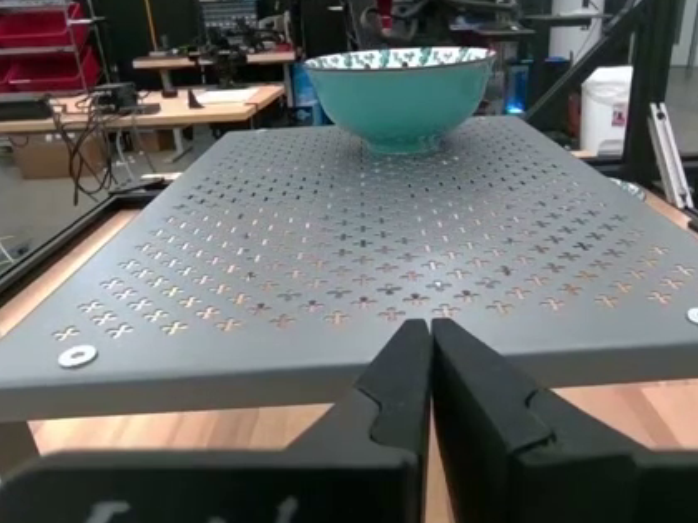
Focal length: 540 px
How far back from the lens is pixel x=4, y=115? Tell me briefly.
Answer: About 216.9 centimetres.
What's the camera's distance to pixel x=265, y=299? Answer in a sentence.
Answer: It's about 17.3 centimetres away.
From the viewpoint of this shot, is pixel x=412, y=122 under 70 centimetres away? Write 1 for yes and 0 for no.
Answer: 1
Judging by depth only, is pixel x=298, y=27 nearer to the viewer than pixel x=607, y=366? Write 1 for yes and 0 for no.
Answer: 0
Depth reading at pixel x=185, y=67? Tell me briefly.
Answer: Looks like 471.3 centimetres.
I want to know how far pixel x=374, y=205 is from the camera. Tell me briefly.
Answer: Somewhere near 24.9 centimetres.
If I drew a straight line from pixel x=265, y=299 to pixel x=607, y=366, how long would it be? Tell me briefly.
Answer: 10.2 centimetres or so.
